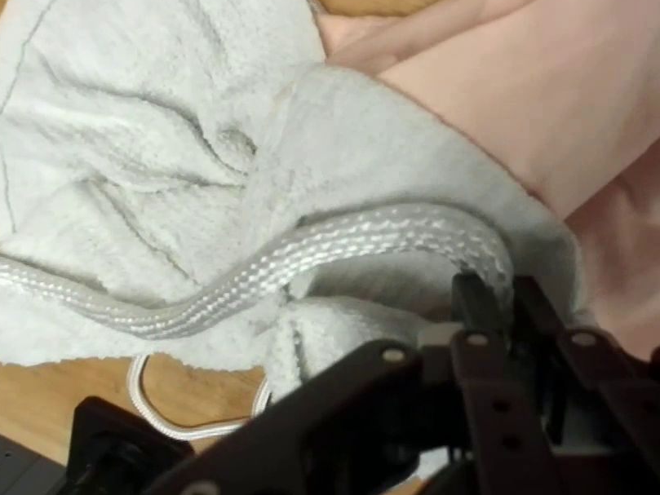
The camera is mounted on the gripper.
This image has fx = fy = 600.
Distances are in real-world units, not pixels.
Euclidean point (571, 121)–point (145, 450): 31 cm
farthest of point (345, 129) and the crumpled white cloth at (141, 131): The crumpled white cloth at (141, 131)
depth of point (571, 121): 15 cm
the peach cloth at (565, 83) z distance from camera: 15 cm
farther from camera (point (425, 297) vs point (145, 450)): Point (145, 450)
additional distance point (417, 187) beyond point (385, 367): 4 cm
